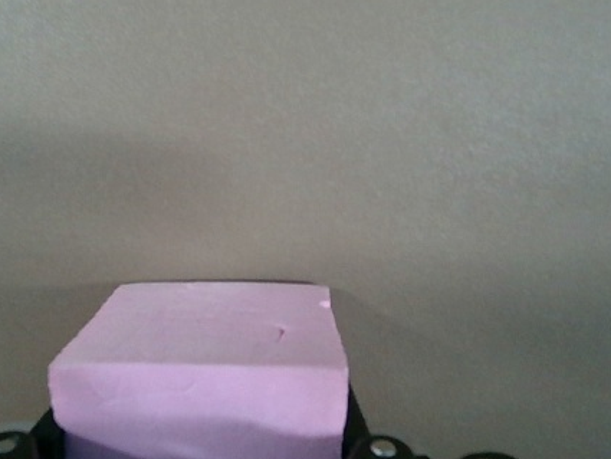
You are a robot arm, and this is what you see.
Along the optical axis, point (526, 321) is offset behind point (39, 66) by 0.025m.
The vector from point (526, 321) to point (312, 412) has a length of 0.094m.
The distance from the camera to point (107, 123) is 0.161m.
